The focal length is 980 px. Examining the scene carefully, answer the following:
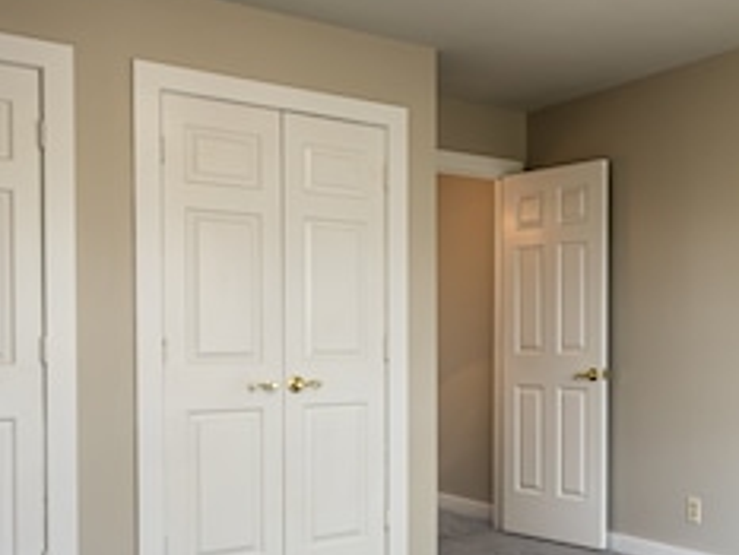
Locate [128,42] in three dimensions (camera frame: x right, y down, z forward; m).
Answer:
(-0.83, -0.84, 4.16)

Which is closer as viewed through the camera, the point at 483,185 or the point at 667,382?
the point at 667,382

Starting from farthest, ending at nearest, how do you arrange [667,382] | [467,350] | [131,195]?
1. [467,350]
2. [667,382]
3. [131,195]

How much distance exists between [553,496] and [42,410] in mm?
2744

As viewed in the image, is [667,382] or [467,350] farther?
[467,350]

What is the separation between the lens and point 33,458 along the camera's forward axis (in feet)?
12.6

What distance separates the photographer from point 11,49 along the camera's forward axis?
3.94 meters

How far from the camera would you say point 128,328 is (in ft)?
13.3

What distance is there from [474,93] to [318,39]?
4.56ft

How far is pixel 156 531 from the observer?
4.01 m

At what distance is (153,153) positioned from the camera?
414cm

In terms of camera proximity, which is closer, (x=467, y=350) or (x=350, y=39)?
(x=350, y=39)

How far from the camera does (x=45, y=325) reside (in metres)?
3.90

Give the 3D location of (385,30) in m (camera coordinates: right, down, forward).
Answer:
(0.11, -1.05, 4.58)

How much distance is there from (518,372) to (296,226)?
191 cm

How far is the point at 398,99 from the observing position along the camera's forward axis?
4.70 meters

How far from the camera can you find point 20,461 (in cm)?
382

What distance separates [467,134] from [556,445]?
1.86 metres

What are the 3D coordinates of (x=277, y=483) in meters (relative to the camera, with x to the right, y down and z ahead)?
(-0.37, 0.88, 4.28)

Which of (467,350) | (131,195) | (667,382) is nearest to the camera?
(131,195)

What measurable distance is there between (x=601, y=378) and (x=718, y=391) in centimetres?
76

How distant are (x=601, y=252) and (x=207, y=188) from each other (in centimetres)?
205

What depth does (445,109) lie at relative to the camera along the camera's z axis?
19.1ft
